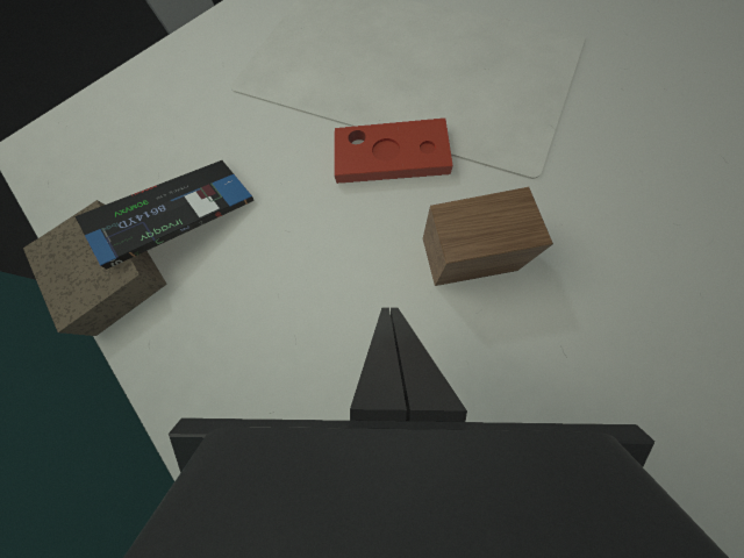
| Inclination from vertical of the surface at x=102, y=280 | 90° |
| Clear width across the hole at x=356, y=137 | 0.019 m |
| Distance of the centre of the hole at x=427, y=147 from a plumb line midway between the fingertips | 0.182 m |
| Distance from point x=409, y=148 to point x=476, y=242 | 0.138 m |
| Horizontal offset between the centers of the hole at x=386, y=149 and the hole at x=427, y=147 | 0.042 m |
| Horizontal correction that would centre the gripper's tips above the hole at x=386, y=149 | 0.178 m |
